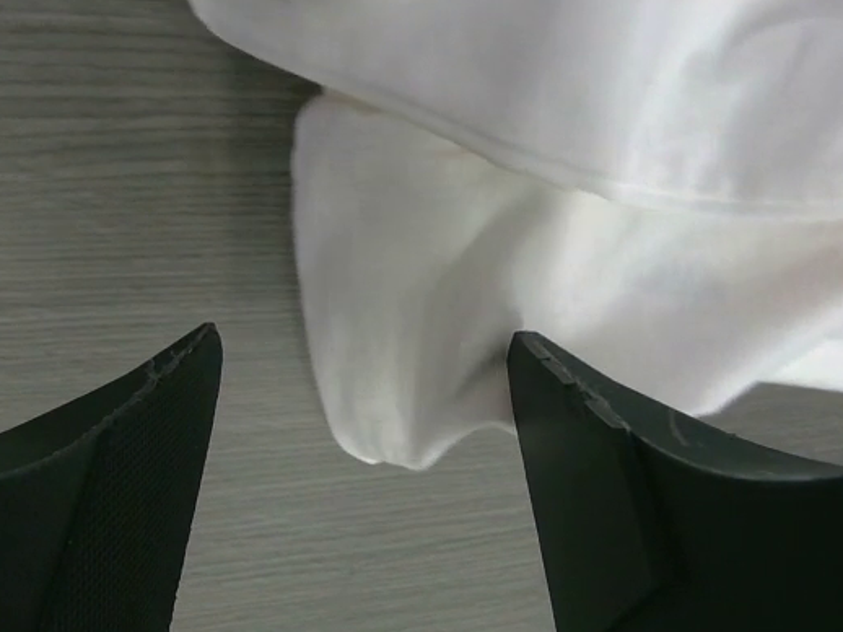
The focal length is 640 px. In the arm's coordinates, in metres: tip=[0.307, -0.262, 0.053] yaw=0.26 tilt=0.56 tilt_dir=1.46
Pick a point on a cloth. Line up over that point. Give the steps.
Cloth: pixel (604, 126)
Going straight down, the gripper lands at: (353, 310)
Error right in the image ≈ 0.050 m
Error up in the image ≈ 0.050 m
Image right, in the arm's axes = (cos(yaw), sin(yaw)) = (cos(0.26), sin(0.26)) = (0.966, 0.257)
Image up, in the arm's axes = (-sin(yaw), cos(yaw)) = (-0.257, 0.966)
Move = error right · image right + error up · image up = 0.050 · (0.966, 0.257) + 0.050 · (-0.257, 0.966) = (0.035, 0.061) m
Target = tip + move = (0.307, -0.262) + (0.035, 0.061) = (0.342, -0.201) m
Length of the move = √(0.035² + 0.061²) = 0.070 m
Lined up to begin with (within 0.02 m)? 0.070 ≥ 0.02, so no
